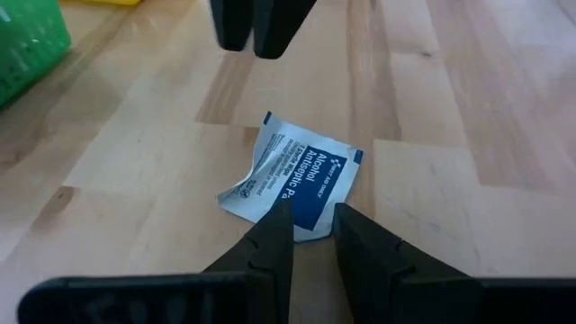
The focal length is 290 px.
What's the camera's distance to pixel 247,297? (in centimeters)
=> 3.6cm
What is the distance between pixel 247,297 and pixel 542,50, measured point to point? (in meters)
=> 0.192m
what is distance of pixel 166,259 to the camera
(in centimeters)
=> 8.9cm
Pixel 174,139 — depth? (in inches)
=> 4.6in
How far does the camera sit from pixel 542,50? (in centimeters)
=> 14.9cm
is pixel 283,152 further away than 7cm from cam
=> yep
